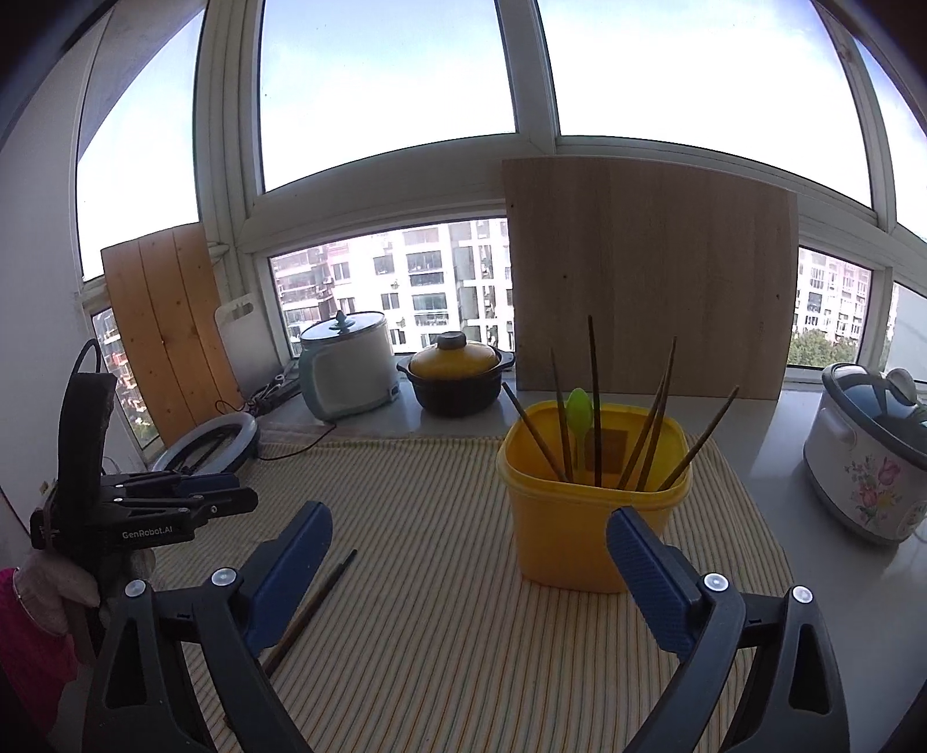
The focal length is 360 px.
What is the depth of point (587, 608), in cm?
26.7
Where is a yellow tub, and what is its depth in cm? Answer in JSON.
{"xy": [558, 519], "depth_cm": 23.3}
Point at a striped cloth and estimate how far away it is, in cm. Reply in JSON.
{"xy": [433, 647], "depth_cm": 25.2}
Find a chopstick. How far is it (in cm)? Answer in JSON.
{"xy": [693, 450], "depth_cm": 20.9}
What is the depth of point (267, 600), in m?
0.065
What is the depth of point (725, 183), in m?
0.389
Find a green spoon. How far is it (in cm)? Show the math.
Location: (577, 404)
Edges: (579, 388), (579, 471)
Span in pixels = 471 - 388 = 83 px
Actual span ~ 7.5 cm
Depth = focal length * actual span / span in pixels = 360 * 7.5 / 83 = 32.5 cm
